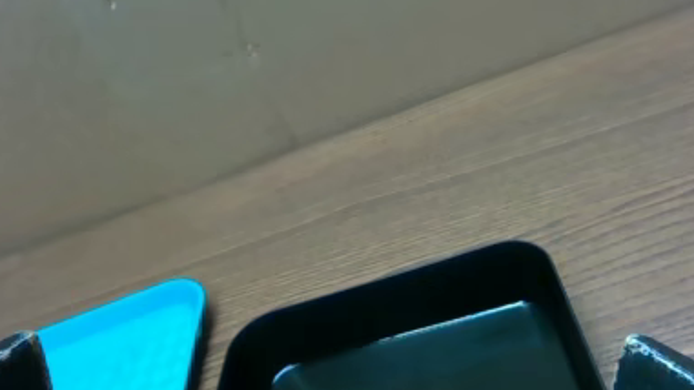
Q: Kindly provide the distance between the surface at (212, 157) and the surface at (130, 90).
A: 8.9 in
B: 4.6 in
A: B
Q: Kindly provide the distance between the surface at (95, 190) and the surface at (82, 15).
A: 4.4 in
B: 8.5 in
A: B
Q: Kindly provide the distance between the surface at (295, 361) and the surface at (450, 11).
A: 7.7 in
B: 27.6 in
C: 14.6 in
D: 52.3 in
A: C
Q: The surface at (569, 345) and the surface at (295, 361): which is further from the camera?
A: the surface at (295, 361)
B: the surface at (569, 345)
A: A
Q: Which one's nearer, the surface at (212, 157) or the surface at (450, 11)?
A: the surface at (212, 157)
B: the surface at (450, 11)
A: B
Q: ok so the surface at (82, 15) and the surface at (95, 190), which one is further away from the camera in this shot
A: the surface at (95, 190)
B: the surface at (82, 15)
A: A
